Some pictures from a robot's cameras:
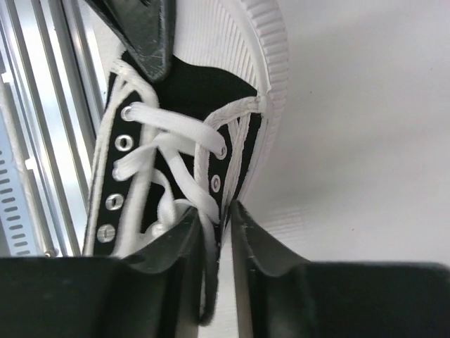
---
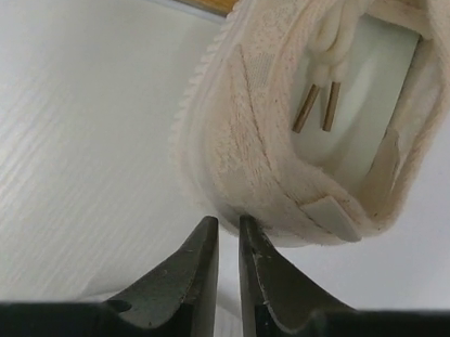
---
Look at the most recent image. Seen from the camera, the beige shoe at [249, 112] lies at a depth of five inches.
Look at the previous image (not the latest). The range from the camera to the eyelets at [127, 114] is six inches.
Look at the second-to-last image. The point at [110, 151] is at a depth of six inches.
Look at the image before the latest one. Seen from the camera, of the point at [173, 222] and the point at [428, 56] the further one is the point at [428, 56].
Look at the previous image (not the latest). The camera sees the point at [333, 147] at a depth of eleven inches.
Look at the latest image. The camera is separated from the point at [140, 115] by eight inches.
